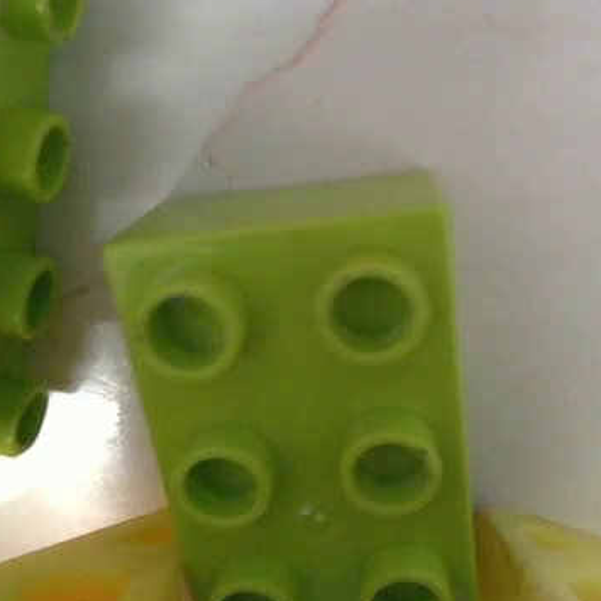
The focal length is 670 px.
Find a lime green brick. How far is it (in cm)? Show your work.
Pixel: (297, 400)
Edge pixels: (158, 461), (465, 436)
Size in the image = sqrt((465 - 158)**2 + (461 - 436)**2) = 308 px
Actual size ~ 3.1 cm
Distance = focal length * actual size / size in the image = 670 * 3.1 / 308 = 6.7 cm
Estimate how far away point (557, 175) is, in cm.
7.5
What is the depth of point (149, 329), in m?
0.060
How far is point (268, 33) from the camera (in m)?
0.071
